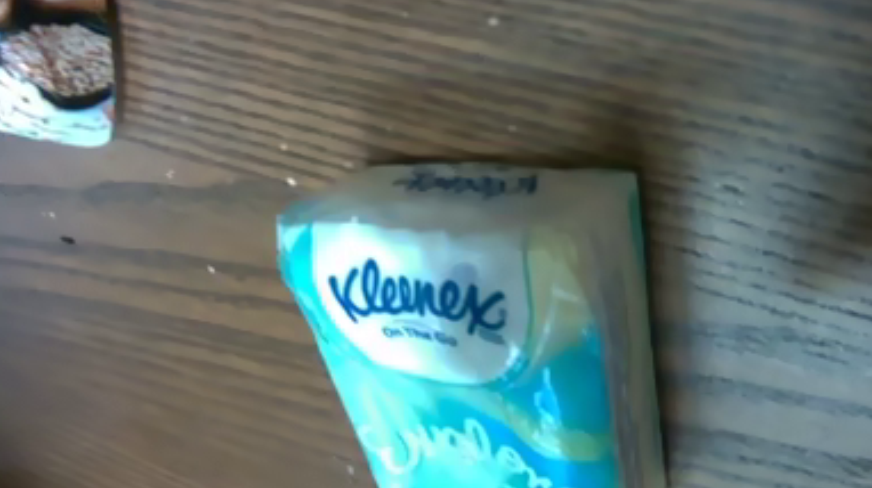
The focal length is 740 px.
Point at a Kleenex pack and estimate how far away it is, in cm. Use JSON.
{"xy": [466, 267], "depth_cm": 10.0}
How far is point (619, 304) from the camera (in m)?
0.108
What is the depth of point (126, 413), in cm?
22.4
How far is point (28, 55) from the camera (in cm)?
12.9
